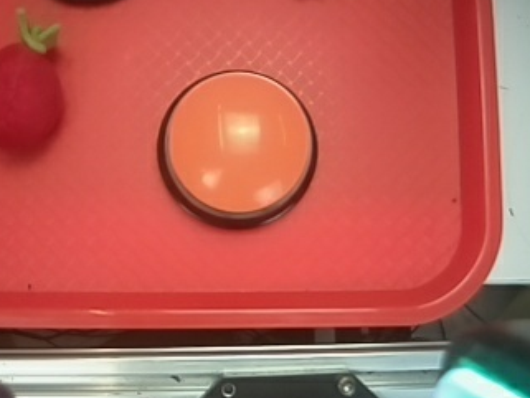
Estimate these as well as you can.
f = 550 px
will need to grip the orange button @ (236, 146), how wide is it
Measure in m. Close to 0.079 meters.
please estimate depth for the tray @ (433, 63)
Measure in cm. Close to 31.9 centimeters.
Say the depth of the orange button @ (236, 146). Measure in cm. Roughly 27.5 centimeters from the viewpoint.
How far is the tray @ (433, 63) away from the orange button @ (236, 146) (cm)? 13.6 centimeters
